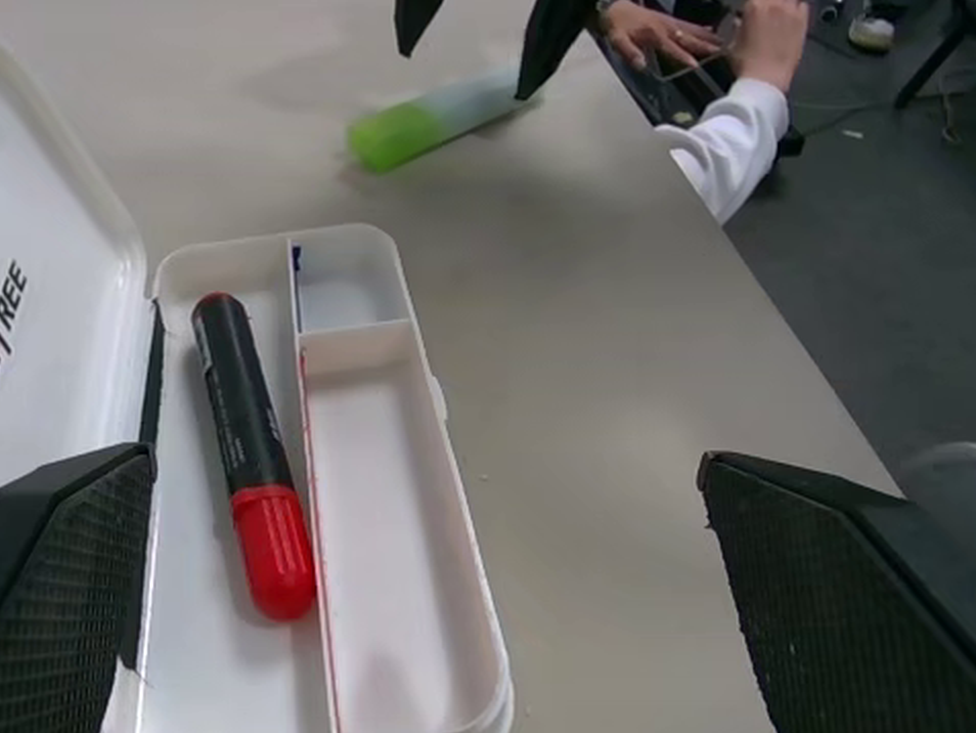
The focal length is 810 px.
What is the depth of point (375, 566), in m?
0.207
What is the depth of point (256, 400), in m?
0.228
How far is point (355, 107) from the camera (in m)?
0.392
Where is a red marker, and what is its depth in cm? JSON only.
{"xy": [264, 502], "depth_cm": 20.3}
